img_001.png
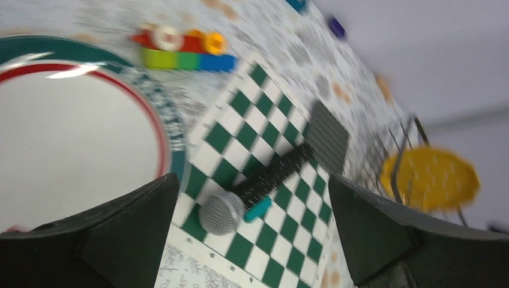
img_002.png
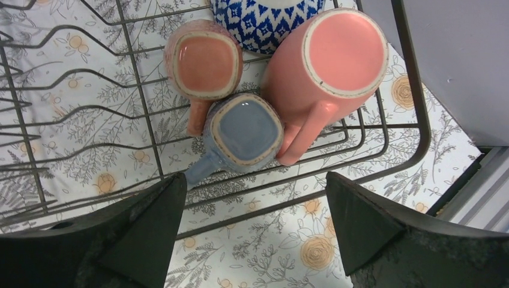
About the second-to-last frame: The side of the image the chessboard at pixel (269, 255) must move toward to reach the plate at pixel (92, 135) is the left.
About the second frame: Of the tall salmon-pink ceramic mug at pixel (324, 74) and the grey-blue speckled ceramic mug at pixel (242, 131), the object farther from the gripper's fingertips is the tall salmon-pink ceramic mug.
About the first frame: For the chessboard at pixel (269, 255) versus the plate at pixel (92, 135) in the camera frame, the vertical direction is down.
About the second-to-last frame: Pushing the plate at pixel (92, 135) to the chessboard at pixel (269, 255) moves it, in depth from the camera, farther
